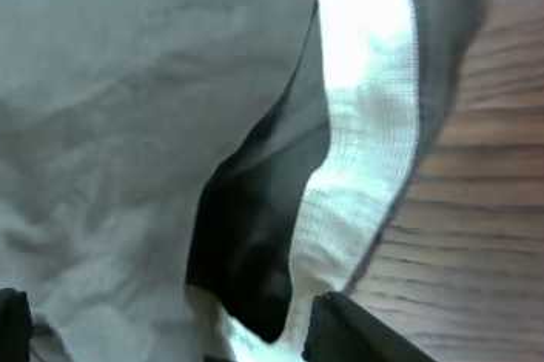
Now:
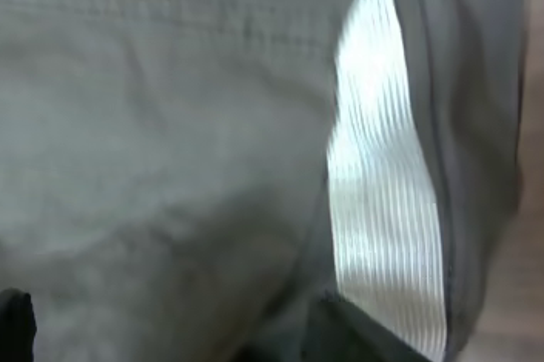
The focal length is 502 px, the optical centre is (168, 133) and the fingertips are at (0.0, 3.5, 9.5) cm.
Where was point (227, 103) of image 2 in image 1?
out of view
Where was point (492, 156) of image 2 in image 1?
out of view
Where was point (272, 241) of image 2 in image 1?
[265, 69]
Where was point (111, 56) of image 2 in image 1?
out of view
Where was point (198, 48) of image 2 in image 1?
out of view
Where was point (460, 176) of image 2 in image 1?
out of view
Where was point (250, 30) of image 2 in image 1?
out of view
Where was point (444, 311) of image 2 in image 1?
[416, 115]
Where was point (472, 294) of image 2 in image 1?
[444, 96]
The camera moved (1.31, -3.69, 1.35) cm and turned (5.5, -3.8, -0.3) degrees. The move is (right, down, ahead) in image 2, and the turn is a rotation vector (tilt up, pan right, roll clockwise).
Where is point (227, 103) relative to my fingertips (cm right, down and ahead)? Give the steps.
Match in image 1: out of view, so can't triangulate
Depth by eye: about 15.2 cm
Right of the camera = (x - centre x) * depth / focal length = (227 - 168) * 15.2 / 502 = 1.8 cm
Down from the camera = (y - centre y) * depth / focal length = (103 - 133) * 15.2 / 502 = -0.9 cm
From the fingertips = (right, down, depth) - fingertips = (1.8, -0.9, 15.2) - (0.0, 3.5, 9.5) = (1.8, -4.4, 5.7) cm
Between the fingers? no
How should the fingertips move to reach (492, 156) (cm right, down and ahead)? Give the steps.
Match in image 1: out of view, so can't triangulate
Depth by eye: about 11.7 cm
Right of the camera = (x - centre x) * depth / focal length = (492 - 168) * 11.7 / 502 = 7.6 cm
Down from the camera = (y - centre y) * depth / focal length = (156 - 133) * 11.7 / 502 = 0.5 cm
From the fingertips = (right, down, depth) - fingertips = (7.6, 0.5, 11.7) - (0.0, 3.5, 9.5) = (7.6, -3.0, 2.2) cm
Between the fingers? no
